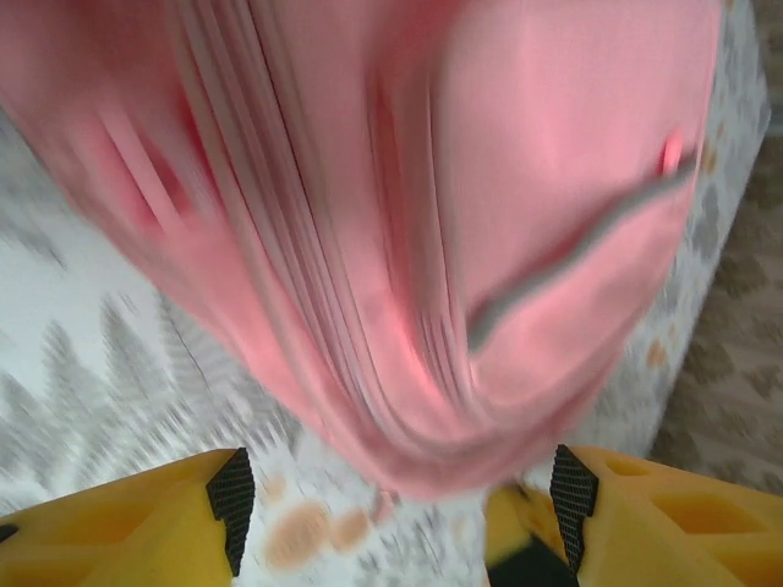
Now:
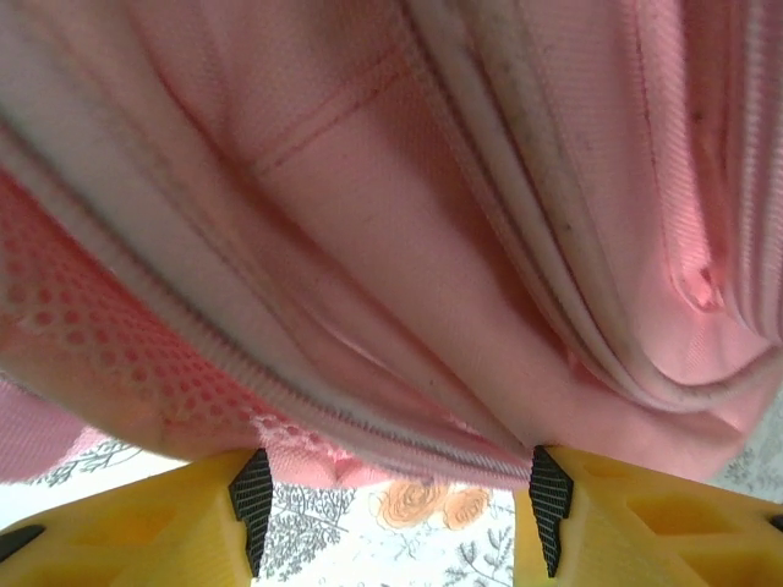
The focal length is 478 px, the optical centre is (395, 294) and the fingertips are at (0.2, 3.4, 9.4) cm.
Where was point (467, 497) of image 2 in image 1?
[348, 524]
